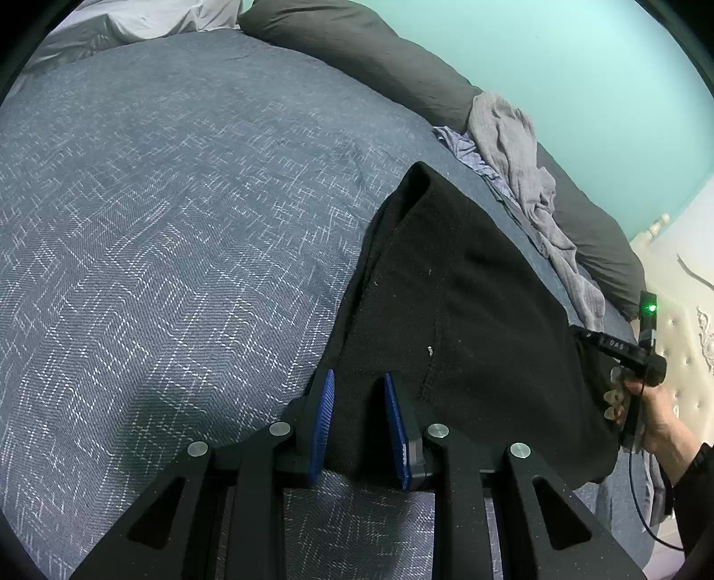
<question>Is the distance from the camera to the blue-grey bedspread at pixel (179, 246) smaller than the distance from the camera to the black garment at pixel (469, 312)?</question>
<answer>Yes</answer>
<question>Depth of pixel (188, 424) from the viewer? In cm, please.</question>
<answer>The camera is 8.1 centimeters from pixel (188, 424).</answer>
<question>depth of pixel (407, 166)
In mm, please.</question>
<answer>Pixel (407, 166) sits about 314 millimeters away.</answer>
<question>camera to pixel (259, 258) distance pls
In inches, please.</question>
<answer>I'd estimate 5.4 inches.</answer>
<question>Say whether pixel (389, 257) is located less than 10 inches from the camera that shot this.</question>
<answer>Yes</answer>
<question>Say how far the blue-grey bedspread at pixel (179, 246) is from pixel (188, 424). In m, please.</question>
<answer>Straight line: 0.085 meters.</answer>
